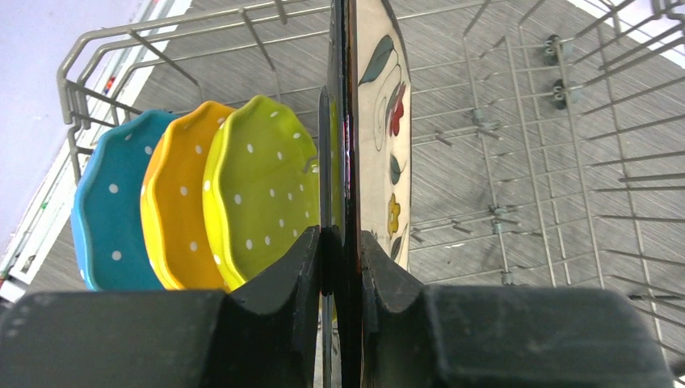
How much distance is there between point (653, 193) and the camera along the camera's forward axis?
16.73 inches

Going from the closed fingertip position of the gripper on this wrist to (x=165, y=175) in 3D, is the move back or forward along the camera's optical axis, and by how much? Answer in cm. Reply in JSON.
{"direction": "forward", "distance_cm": 8.5}

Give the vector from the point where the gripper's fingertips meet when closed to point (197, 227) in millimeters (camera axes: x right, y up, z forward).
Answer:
(-107, -7, 116)

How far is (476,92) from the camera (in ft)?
1.375

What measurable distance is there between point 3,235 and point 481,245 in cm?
61.8

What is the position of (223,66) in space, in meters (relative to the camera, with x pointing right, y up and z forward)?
(-0.145, 0.156, 0.423)

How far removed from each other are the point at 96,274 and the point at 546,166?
1.502ft

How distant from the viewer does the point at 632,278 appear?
1.395 ft

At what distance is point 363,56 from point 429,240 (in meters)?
0.322

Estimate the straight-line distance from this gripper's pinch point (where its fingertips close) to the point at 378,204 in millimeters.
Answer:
33

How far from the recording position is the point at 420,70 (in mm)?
422

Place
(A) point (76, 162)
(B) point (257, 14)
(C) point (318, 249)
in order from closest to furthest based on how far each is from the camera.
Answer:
(C) point (318, 249) → (A) point (76, 162) → (B) point (257, 14)

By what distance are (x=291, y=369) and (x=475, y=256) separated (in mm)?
399

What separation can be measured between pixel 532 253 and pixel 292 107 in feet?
1.118

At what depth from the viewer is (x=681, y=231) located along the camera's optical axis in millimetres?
425

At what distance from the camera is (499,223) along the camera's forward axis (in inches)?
16.53

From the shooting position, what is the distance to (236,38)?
1.386 ft

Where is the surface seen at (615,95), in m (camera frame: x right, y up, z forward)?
(0.335, 0.122, 0.424)

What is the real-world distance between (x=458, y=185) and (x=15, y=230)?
58.2 cm

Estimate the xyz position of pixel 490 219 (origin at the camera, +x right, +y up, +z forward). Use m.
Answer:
(0.180, -0.030, 0.421)

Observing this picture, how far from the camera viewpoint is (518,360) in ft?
0.099

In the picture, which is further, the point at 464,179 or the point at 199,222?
the point at 464,179

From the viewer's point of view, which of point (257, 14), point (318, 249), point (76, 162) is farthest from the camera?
point (257, 14)

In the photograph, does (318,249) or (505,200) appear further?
(505,200)

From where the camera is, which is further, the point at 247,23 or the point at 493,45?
the point at 493,45

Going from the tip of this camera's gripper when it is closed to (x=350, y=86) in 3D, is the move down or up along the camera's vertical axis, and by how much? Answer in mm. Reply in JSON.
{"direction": "up", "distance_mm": 55}

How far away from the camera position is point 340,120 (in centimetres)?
11.9
